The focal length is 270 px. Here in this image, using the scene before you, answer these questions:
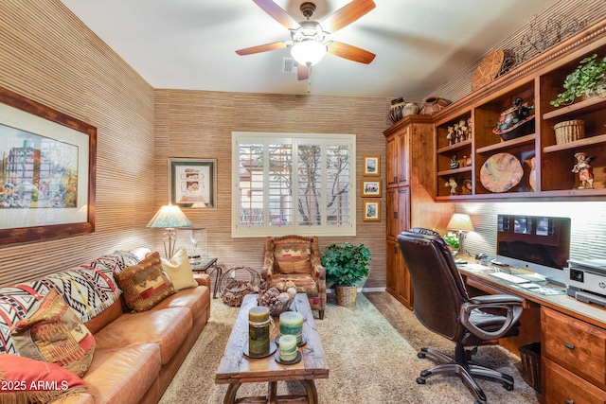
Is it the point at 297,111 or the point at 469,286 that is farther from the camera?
the point at 297,111

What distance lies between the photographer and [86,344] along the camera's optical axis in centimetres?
153

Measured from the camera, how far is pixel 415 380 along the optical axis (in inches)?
80.4

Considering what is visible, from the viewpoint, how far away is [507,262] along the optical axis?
8.02 ft

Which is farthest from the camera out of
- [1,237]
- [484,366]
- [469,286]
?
[469,286]

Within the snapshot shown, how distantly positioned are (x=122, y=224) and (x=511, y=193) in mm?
3949

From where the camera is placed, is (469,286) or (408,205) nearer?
(469,286)

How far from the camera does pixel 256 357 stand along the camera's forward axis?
1.54 m

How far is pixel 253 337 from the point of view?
1.56 m

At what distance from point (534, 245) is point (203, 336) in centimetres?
307

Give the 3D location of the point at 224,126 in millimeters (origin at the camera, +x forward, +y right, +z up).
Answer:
(3953, -1132, 1098)

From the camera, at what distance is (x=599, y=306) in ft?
5.14

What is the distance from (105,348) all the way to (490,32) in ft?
13.1

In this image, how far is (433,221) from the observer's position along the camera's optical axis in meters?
3.44

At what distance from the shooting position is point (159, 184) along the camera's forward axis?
3887mm

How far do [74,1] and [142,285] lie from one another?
2366 mm

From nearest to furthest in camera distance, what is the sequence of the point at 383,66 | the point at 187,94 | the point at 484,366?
the point at 484,366
the point at 383,66
the point at 187,94

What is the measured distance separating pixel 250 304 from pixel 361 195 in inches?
95.1

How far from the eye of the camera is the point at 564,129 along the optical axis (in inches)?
75.0

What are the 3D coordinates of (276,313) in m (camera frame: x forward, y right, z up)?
(2.07, -0.20, -0.85)

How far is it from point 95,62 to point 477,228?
14.2ft

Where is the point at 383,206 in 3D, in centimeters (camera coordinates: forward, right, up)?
(416, 123, -7)

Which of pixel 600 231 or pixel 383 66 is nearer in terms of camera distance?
pixel 600 231
